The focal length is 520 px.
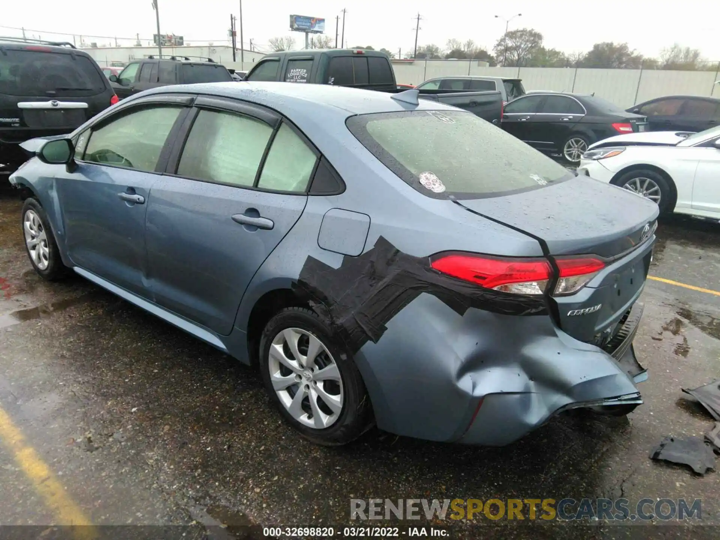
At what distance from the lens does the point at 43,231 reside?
4.13 meters

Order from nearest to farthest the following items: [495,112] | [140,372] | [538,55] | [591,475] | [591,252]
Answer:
[591,252]
[591,475]
[140,372]
[495,112]
[538,55]

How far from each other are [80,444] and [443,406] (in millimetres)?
1774

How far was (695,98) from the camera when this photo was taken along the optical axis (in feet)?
39.7

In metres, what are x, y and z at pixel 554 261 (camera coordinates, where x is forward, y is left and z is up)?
(1.92, -0.72, 0.03)

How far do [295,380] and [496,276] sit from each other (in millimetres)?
1157

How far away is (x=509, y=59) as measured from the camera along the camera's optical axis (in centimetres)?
6494

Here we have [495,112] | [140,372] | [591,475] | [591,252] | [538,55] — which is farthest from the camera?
[538,55]

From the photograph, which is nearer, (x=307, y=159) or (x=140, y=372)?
(x=307, y=159)

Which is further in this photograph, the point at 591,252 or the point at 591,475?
the point at 591,475

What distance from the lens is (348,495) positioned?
2252 millimetres

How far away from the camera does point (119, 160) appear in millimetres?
3387

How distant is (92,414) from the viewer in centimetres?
271

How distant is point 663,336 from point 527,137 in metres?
9.11

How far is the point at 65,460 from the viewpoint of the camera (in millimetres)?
2393

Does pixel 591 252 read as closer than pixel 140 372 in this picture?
Yes

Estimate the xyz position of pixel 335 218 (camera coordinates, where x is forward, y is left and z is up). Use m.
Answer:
(2.22, 0.11, 0.22)

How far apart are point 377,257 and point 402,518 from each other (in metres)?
1.10

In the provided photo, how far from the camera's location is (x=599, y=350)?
209 cm

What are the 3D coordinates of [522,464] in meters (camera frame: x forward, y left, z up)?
(2.48, -0.78, -0.93)

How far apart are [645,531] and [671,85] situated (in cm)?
3134

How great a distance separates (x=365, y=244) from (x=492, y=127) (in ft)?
4.96

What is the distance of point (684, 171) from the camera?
6.23 metres
